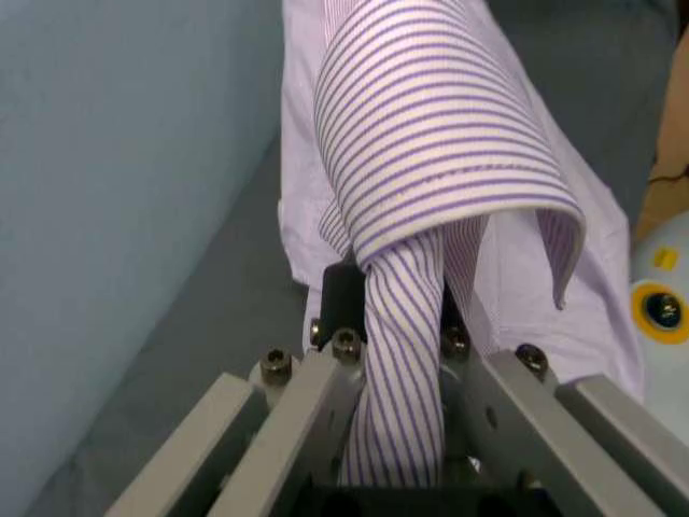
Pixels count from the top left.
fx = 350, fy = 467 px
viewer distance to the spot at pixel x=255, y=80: 0.634 meters.
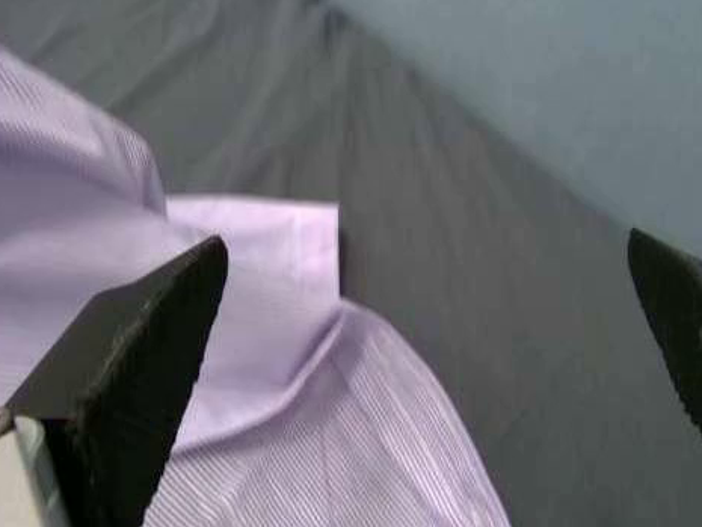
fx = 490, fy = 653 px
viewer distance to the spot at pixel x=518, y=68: 0.417 meters.
